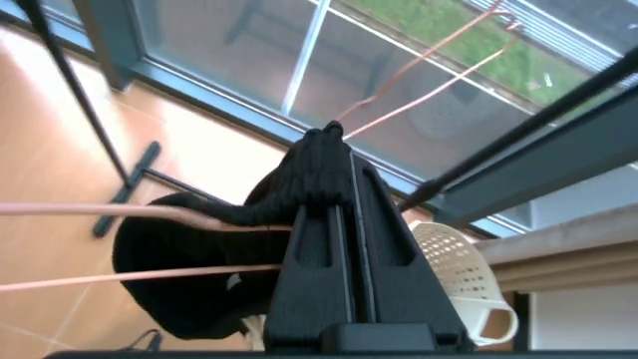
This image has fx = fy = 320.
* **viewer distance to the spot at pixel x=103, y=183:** 1.15 metres
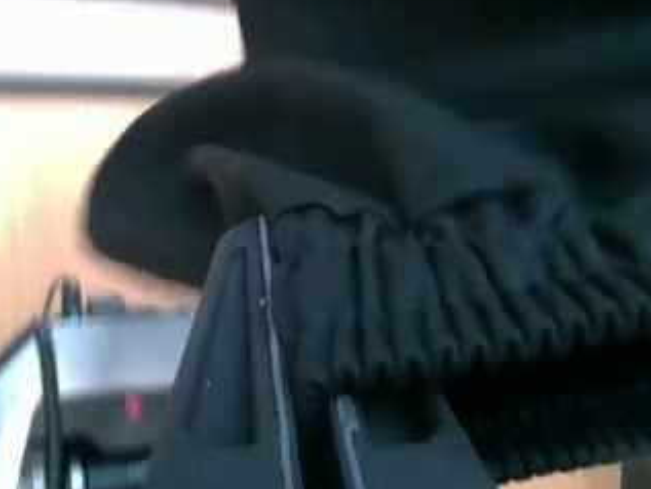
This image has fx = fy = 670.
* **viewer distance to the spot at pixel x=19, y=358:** 0.80 metres
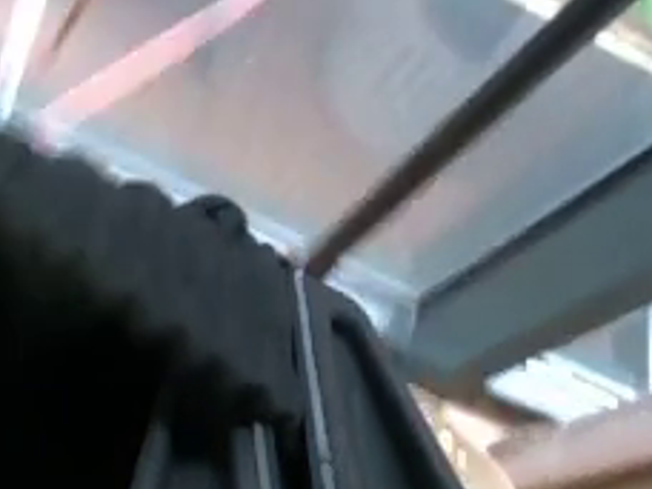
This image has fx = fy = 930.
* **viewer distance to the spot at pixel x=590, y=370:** 1.70 metres
